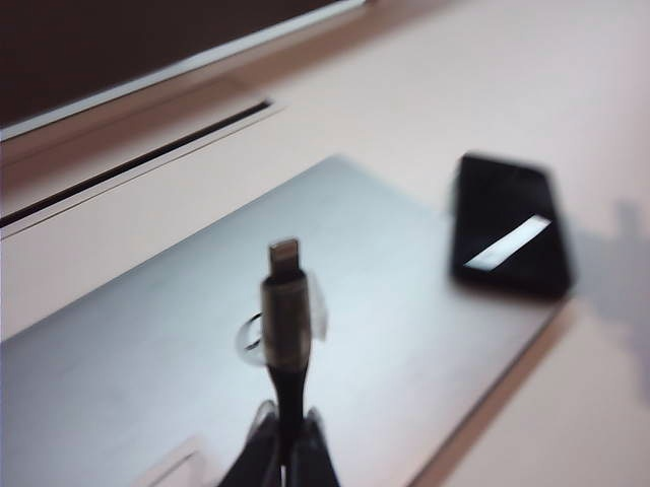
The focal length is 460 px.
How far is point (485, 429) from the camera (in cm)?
26.2
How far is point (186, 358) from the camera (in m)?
0.272
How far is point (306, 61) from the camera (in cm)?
60.9
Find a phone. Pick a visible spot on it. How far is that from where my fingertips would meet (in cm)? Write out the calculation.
Where the fingertips would meet: pixel (288, 429), depth ≈ 9.5 cm
Phone: pixel (509, 242), depth ≈ 32.5 cm
Forward = object depth - fingertip depth = 32.5 - 9.5 = 23.0 cm
Right of the fingertips ≈ 13.3 cm
Down from the fingertips ≈ -3.9 cm
Total distance = √(forward² + right² + down²) = √(23.0² + 13.3² + (-3.9)²) = 26.9 cm
